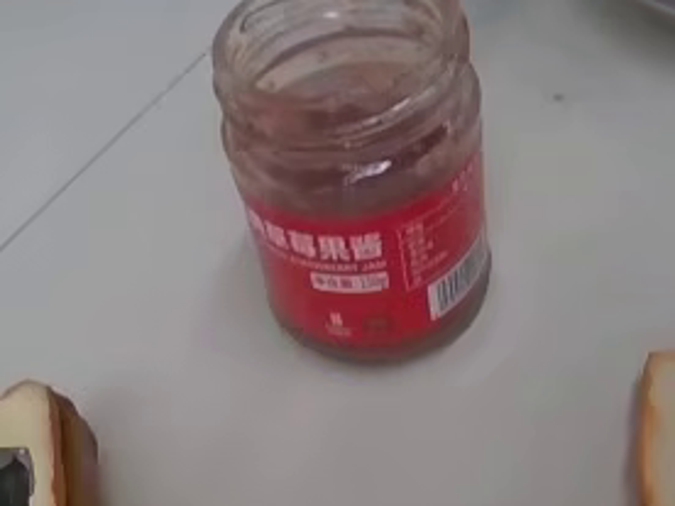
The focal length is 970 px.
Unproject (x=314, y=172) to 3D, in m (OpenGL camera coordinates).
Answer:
(-0.005, 0.015, -0.197)

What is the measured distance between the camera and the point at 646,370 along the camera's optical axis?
0.22 metres

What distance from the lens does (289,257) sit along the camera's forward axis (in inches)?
8.53

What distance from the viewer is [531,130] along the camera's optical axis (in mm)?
298

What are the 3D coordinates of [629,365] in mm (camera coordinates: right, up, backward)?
(69, -27, -233)

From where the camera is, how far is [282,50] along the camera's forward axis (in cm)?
21.2

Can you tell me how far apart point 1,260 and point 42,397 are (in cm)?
11.4

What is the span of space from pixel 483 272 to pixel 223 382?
0.07 m

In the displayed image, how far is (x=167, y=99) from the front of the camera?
1.136ft

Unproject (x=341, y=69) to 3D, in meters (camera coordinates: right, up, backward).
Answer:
(0.001, 0.037, -0.210)

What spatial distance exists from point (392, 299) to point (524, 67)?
12.9cm

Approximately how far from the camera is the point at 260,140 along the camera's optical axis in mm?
199

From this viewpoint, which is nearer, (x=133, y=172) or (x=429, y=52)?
(x=429, y=52)

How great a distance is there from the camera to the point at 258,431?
235 mm

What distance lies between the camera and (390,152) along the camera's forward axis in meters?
0.20

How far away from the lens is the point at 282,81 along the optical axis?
0.687 ft

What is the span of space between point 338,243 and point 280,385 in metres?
0.05

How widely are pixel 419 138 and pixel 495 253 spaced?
70mm

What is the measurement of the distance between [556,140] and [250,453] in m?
0.13
